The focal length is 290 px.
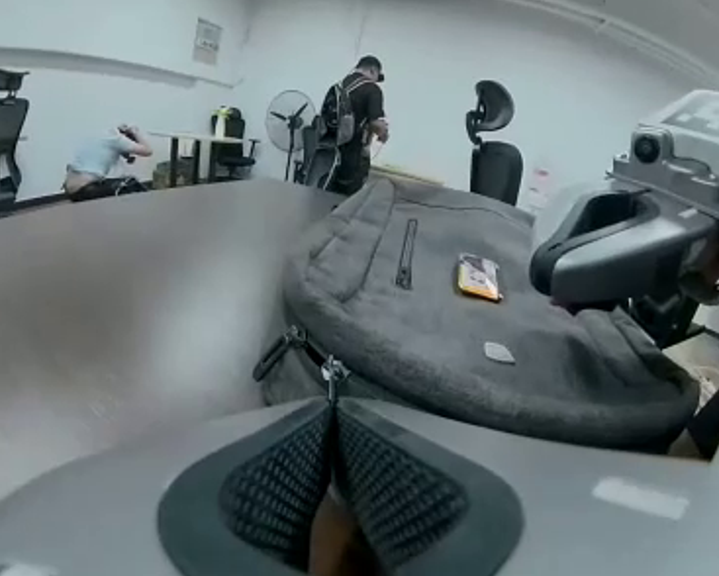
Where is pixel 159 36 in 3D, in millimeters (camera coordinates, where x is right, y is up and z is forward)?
(-2073, 2650, 2055)

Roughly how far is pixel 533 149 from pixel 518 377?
343.3 centimetres

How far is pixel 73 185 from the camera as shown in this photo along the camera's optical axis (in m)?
1.538

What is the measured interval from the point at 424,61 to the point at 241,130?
2521 mm

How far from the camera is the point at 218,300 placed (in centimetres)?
23.1

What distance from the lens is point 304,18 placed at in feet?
9.159

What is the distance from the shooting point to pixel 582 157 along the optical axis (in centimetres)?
259.4

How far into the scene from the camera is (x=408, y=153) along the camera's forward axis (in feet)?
10.272

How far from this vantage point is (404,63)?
2772 millimetres

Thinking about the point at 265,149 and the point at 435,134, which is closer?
the point at 435,134

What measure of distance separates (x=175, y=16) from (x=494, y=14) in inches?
137.72

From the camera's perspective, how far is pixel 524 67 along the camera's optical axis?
2.445 metres

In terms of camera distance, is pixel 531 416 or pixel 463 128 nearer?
pixel 531 416

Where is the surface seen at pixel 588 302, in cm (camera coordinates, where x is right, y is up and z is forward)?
(10.9, -0.9, 12.5)

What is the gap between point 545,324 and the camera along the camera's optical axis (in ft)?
0.773

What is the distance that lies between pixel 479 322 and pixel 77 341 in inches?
11.32

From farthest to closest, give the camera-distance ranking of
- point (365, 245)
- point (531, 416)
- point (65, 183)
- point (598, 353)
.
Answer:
point (65, 183) → point (365, 245) → point (598, 353) → point (531, 416)

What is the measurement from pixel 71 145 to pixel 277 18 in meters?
2.959

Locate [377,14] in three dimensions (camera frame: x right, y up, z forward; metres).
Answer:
(0.284, 3.127, 2.610)

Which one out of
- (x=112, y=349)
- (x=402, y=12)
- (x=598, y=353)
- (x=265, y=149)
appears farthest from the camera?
(x=265, y=149)

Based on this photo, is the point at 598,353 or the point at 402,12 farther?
the point at 402,12

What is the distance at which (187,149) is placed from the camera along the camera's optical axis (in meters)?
3.030

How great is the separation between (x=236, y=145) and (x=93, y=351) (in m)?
4.154
